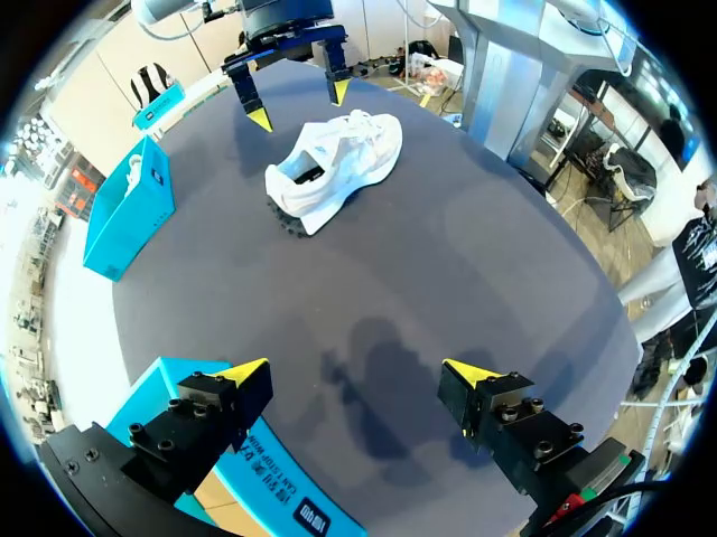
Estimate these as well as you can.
<question>Would you say the point at (242, 205) is behind the point at (548, 345), depth-wise, from the camera's view?</question>
<answer>yes</answer>
<question>Could you estimate how far the sneaker at (337, 162) is from the camera (mm)? Answer in a sentence.</question>
<answer>The sneaker at (337, 162) has a depth from the camera of 302 millimeters.</answer>
<question>What is the distance between the camera and the point at (210, 215) (mm)? Answer in a sentence.</question>
<answer>The point at (210, 215) lies at roughly 422 millimeters from the camera.</answer>
<question>Find the distance between the point at (276, 134) and the camera. [mm] Answer in a sentence.</question>
<answer>The camera's distance to the point at (276, 134) comes out to 484 millimeters.</answer>
<question>From this vantage point, how far off is the point at (418, 203) (mm)? Answer in a sentence.</question>
<answer>The range from the camera to the point at (418, 203) is 372 millimeters.</answer>
<question>Distance of the point at (179, 262) from the lens (mm)? Answer in a sentence.</question>
<answer>The camera is separated from the point at (179, 262) by 394 millimeters.</answer>
<question>The point at (469, 170) is how far from the camera (mm)? Answer in a sentence.</question>
<answer>From the lens, the point at (469, 170) is about 386 millimeters away.</answer>
